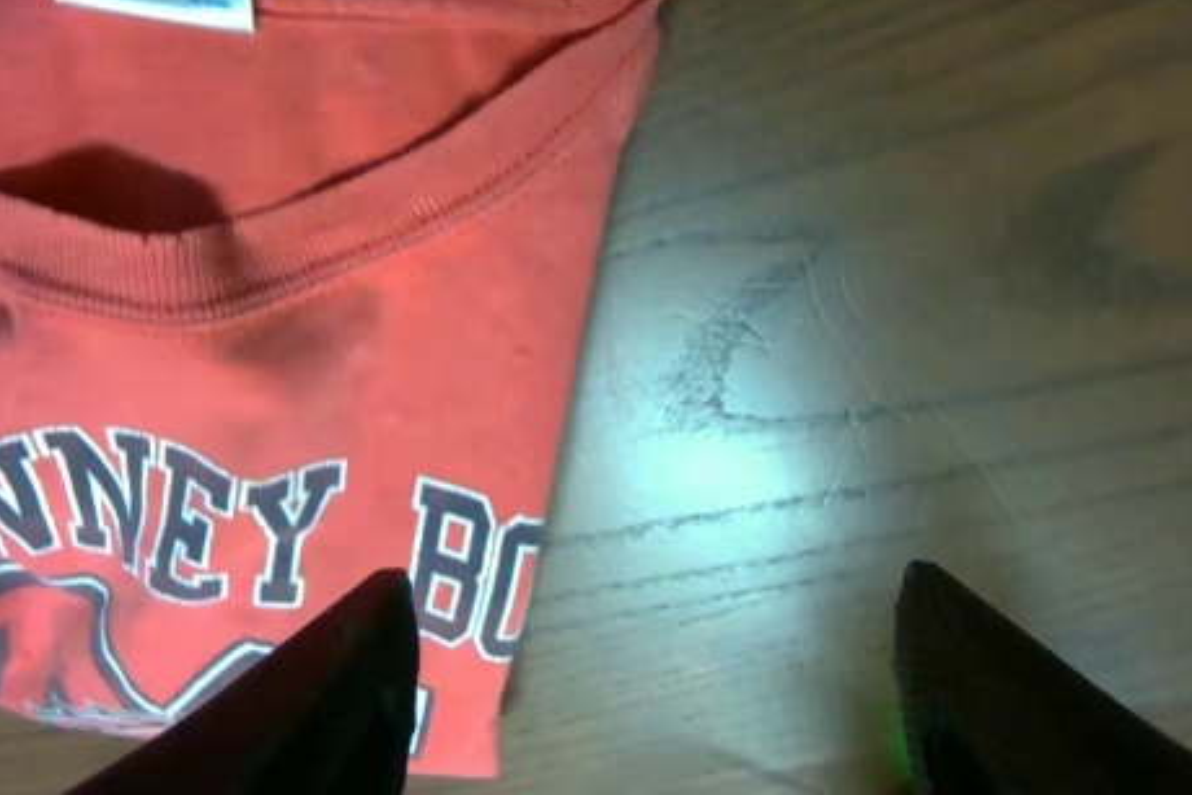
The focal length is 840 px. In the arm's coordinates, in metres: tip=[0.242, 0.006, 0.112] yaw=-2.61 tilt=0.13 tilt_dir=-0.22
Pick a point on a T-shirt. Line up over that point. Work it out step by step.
T-shirt: at (218, 242)
Going straight down, the gripper lands at: (701, 299)
Offset right in the picture ≈ -0.098 m
Offset up in the picture ≈ 0.022 m
Picture right, in the arm's axes = (cos(yaw), sin(yaw)) = (cos(-2.61), sin(-2.61)) = (-0.862, -0.507)
Picture up, in the arm's axes = (-sin(yaw), cos(yaw)) = (0.507, -0.862)
Move = offset right × picture right + offset up × picture up = -0.098 × (-0.862, -0.507) + 0.022 × (0.507, -0.862) = (0.096, 0.031) m
New position = tip + move = (0.242, 0.006) + (0.096, 0.031) = (0.338, 0.037) m
Distance to move = √(0.096² + 0.031²) = 0.101 m
Already lined up (within 0.02 m)? 0.101 ≥ 0.02, so no
